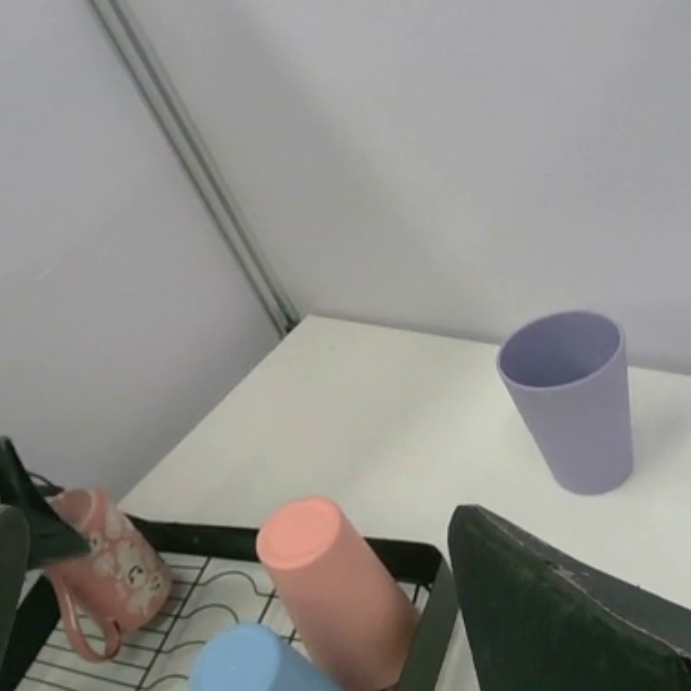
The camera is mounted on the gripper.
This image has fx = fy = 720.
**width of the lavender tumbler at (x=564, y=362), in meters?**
0.075

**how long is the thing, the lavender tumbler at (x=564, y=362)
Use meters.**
0.142

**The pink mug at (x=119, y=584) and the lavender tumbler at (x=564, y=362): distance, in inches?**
16.1

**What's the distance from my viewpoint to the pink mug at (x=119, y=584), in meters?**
0.614

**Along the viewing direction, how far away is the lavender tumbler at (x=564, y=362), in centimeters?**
55.4

